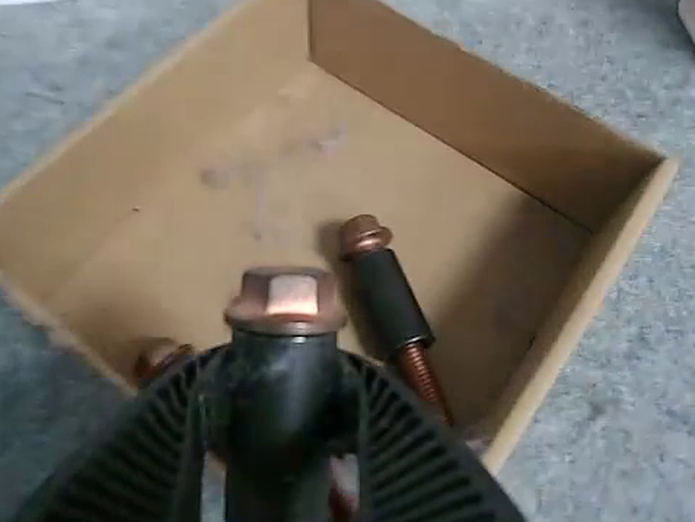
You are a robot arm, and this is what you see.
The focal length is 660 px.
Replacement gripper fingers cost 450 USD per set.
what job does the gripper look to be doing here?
It looks to be picking bolts out of, or placing them into, an open box.
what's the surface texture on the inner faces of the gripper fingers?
Parallel ridges
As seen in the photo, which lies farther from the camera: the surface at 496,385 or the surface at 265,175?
the surface at 265,175
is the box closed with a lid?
No, the box is open at the top.
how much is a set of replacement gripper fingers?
A set costs 450 USD.
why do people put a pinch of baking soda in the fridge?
It helps absorb unpleasant smells.
